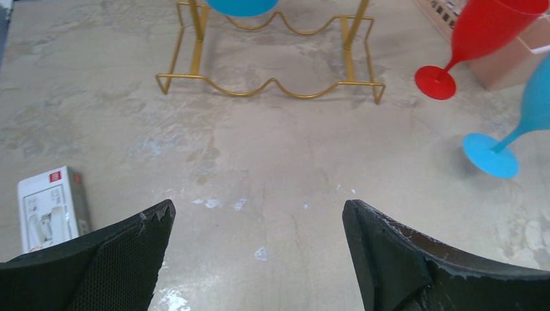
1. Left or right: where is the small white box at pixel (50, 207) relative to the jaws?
Left
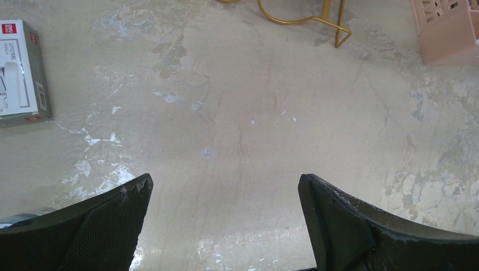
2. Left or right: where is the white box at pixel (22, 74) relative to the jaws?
Left
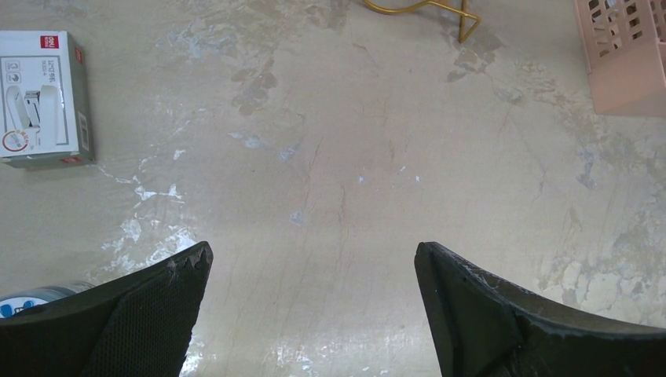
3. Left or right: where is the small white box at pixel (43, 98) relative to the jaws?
Left
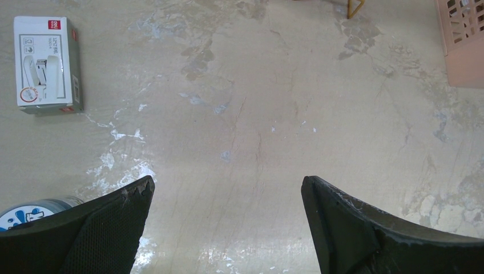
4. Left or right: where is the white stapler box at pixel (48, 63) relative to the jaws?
Left
